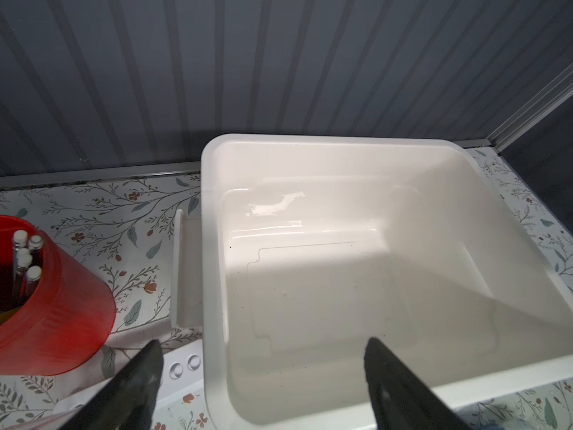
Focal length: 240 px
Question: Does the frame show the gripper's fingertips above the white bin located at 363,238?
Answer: no

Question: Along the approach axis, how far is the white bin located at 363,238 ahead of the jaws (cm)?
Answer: 29.3

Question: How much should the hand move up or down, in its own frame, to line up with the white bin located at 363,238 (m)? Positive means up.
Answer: -0.133

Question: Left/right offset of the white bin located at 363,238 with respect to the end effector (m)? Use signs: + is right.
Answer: 0.180

